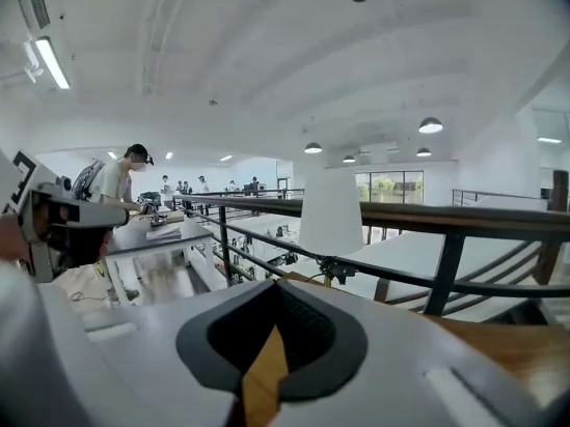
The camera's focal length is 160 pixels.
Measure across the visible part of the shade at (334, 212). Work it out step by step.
Actual span: about 13.4 cm
Opposite edges: (302, 212), (360, 212)
Apparent span = 360 - 302 = 58 px
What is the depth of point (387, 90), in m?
2.894
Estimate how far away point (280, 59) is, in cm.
240.3
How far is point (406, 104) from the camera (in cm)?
314.1
